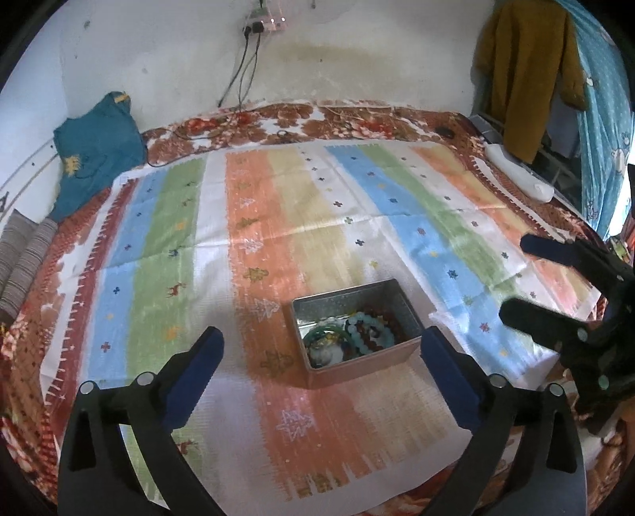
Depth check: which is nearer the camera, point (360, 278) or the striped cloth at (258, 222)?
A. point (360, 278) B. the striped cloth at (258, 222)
A.
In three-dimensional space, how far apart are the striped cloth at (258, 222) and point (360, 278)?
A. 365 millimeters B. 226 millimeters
B.
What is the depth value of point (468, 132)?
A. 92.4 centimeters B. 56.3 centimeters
A.
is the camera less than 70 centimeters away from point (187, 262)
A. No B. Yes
B.
